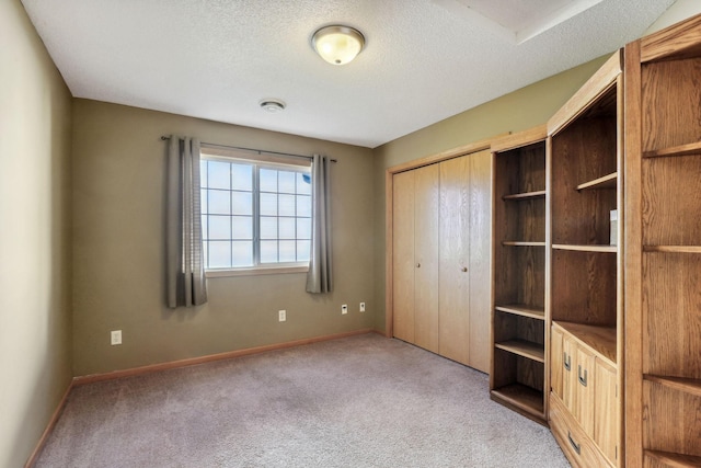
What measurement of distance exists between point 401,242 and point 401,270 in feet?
1.09

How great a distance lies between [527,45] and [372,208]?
269 cm

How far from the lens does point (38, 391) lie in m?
2.04

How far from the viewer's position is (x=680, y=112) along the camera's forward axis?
4.66 feet

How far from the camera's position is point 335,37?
198cm

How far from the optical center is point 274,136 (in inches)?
152

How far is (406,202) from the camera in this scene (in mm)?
4066

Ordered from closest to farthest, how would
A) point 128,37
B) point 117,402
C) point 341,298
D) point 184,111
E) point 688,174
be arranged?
1. point 688,174
2. point 128,37
3. point 117,402
4. point 184,111
5. point 341,298

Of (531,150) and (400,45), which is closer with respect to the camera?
(400,45)

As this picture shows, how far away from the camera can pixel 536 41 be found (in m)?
2.10

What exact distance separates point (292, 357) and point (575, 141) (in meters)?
3.10

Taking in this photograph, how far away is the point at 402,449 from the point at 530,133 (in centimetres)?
218

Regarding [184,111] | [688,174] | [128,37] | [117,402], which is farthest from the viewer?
[184,111]

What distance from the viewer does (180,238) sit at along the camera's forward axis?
3.28 meters

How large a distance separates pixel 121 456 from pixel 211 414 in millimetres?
567

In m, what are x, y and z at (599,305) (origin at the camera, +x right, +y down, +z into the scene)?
(1.56, 0.44, 2.15)

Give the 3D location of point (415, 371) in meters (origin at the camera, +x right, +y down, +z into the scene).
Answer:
(0.61, 1.28, 3.21)

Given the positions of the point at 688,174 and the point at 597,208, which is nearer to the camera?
the point at 688,174

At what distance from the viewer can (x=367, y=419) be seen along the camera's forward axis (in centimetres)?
237

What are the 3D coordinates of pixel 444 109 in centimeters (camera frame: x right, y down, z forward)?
(88, -117, 322)

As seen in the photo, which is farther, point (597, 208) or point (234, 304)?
point (234, 304)

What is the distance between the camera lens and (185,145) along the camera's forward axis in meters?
3.28

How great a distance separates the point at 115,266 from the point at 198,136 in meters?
1.44
